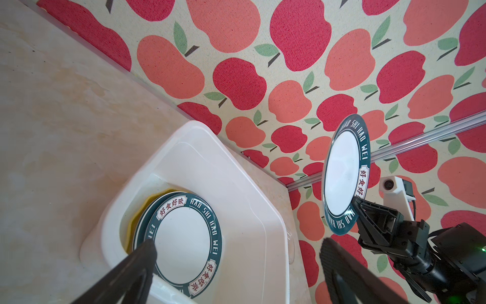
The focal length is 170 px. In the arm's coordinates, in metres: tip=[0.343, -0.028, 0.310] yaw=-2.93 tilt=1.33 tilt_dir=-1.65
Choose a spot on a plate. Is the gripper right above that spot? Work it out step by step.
Plate: pixel (346, 170)
Going straight down, the gripper lands at: (76, 284)
Error right in the image ~ 0.255 m
Error up in the image ~ 0.160 m
Image right, in the arm's axes = (cos(yaw), sin(yaw)) = (cos(-2.93), sin(-2.93)) = (-0.978, -0.210)
Image up, in the arm's axes = (-sin(yaw), cos(yaw)) = (0.210, -0.978)
Move = error right * image right + error up * image up = 0.255 * (-0.978, -0.210) + 0.160 * (0.210, -0.978) = (-0.216, -0.210) m
Goal = tip + move = (0.343, -0.028) + (-0.216, -0.210) = (0.127, -0.238) m
Length of the move = sqrt((-0.216)**2 + (-0.210)**2) = 0.301 m
Lined up (within 0.02 m)? 0.301 >= 0.02, so no
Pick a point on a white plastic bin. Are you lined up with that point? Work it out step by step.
White plastic bin: pixel (193, 163)
Going straight down, the gripper lands at: (76, 284)
Error right in the image ~ 0.077 m
Error up in the image ~ 0.192 m
Image right, in the arm's axes = (cos(yaw), sin(yaw)) = (cos(-2.93), sin(-2.93)) = (-0.978, -0.210)
Image up, in the arm's axes = (-sin(yaw), cos(yaw)) = (0.210, -0.978)
Move = error right * image right + error up * image up = 0.077 * (-0.978, -0.210) + 0.192 * (0.210, -0.978) = (-0.035, -0.204) m
Goal = tip + move = (0.343, -0.028) + (-0.035, -0.204) = (0.308, -0.232) m
Length of the move = sqrt((-0.035)**2 + (-0.204)**2) = 0.207 m
Lined up (within 0.02 m)? 0.207 >= 0.02, so no
